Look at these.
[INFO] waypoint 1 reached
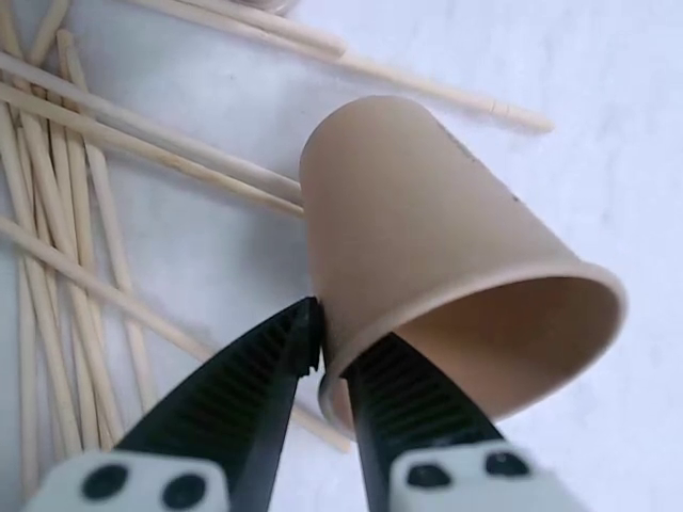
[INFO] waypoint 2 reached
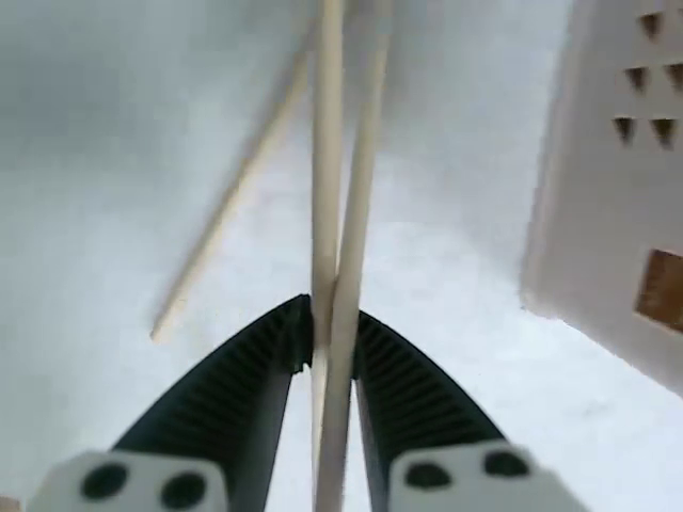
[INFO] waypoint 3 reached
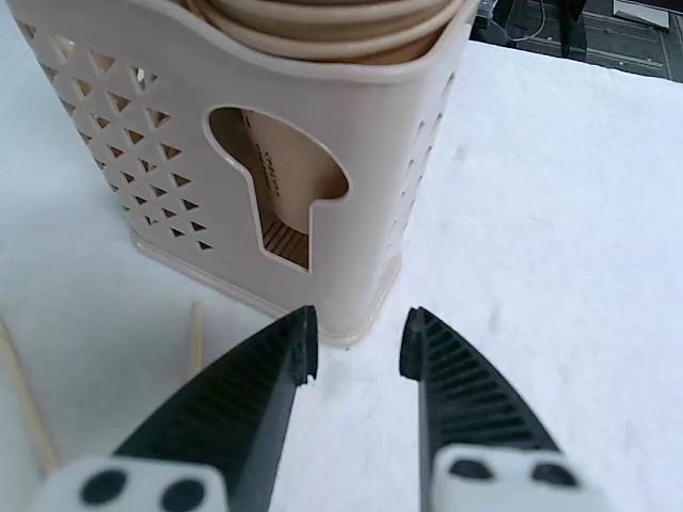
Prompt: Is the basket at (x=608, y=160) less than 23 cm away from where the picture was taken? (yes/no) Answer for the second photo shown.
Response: yes

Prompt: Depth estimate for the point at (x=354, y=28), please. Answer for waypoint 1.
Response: 19.2 cm, roughly.

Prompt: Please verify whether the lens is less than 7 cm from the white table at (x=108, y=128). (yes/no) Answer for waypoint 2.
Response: no

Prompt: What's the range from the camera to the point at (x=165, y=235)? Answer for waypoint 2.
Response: I'd estimate 16.9 cm.

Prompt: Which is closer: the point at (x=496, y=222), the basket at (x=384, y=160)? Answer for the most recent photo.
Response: The basket at (x=384, y=160), I think.

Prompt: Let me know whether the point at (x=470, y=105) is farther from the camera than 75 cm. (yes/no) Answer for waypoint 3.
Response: no

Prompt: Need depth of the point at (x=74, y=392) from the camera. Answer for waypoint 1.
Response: 19.2 cm.

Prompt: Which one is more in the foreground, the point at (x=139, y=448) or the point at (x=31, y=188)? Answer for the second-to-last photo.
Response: Looks like the point at (x=139, y=448).

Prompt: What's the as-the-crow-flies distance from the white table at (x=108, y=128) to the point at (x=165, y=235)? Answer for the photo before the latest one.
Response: Around 3.9 cm.

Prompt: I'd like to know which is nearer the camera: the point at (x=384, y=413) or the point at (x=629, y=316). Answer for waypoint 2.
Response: Going with the point at (x=384, y=413).

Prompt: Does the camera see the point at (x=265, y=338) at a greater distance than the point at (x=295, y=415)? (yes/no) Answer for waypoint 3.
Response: no

